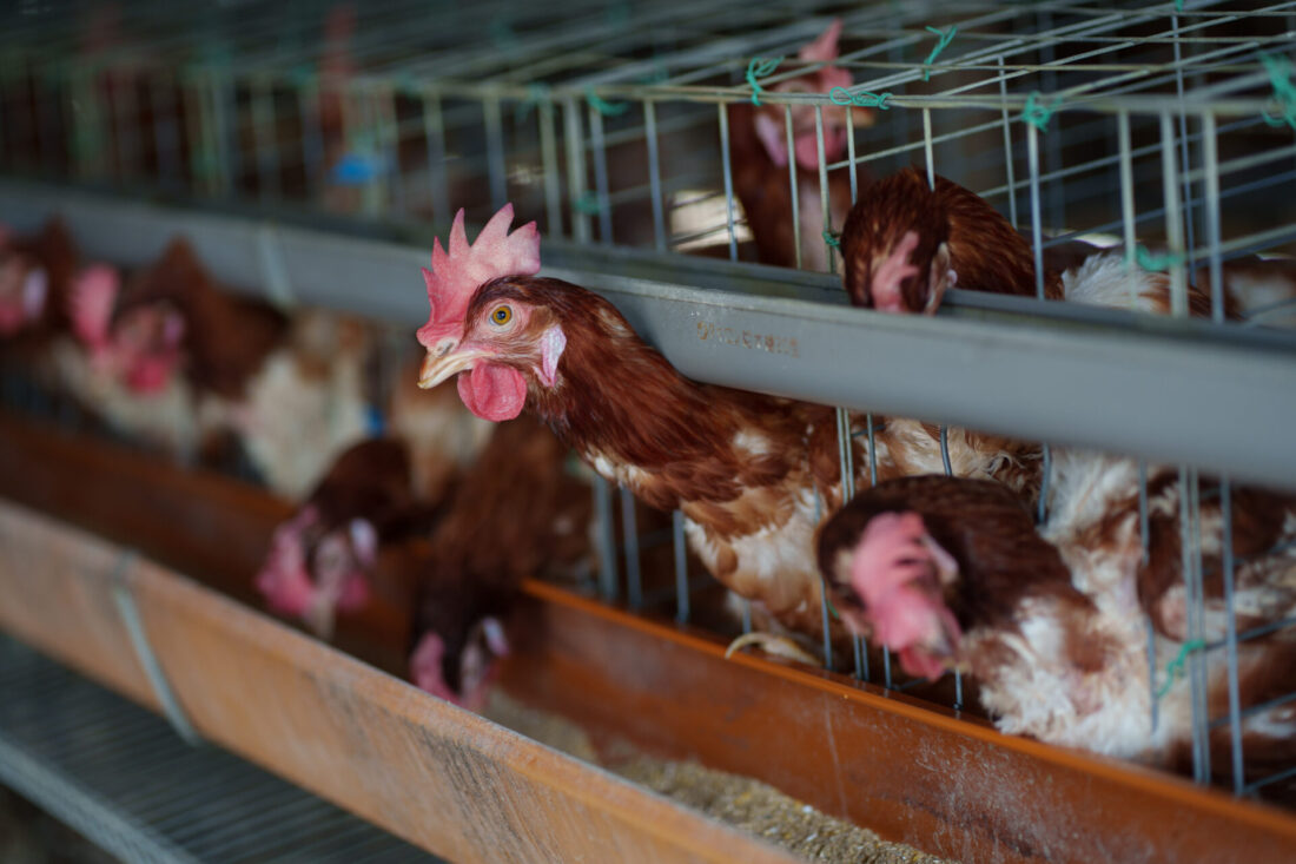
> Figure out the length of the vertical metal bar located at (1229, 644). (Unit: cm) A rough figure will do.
30 cm.
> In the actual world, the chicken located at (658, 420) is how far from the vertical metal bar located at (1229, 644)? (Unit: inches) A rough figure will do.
It's about 11 in.
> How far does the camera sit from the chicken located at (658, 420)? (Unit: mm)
981 mm.
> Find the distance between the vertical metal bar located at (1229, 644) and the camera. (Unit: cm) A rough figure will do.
Around 88 cm.
